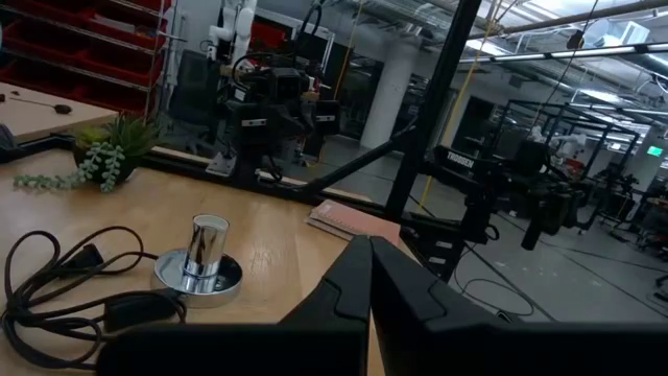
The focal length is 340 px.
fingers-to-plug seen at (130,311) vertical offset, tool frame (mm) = down: 148
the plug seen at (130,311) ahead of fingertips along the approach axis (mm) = 146
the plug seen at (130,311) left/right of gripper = left
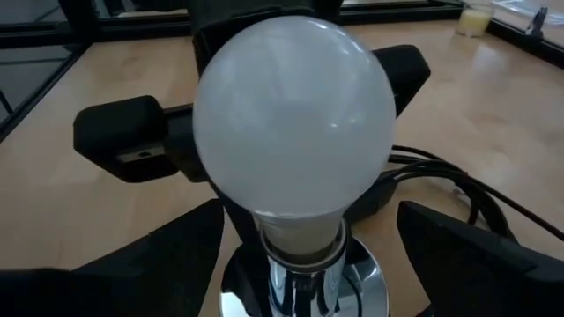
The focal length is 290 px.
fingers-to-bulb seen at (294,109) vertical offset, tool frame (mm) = up: 43
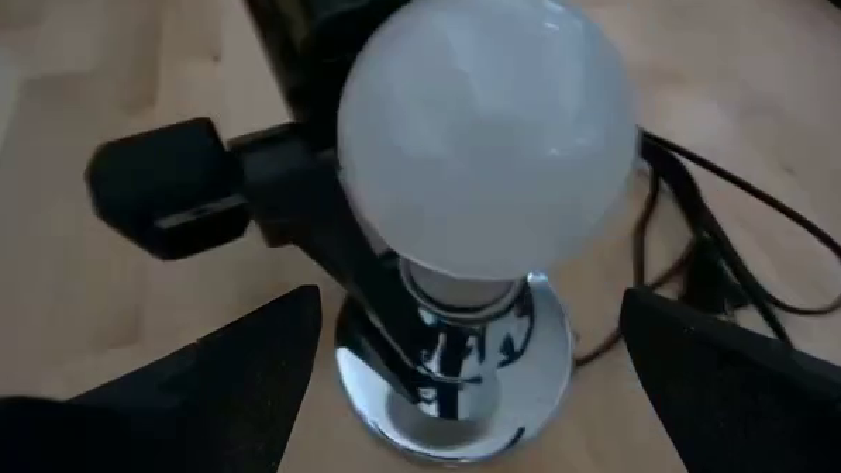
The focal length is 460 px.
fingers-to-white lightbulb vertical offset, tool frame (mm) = up: 43
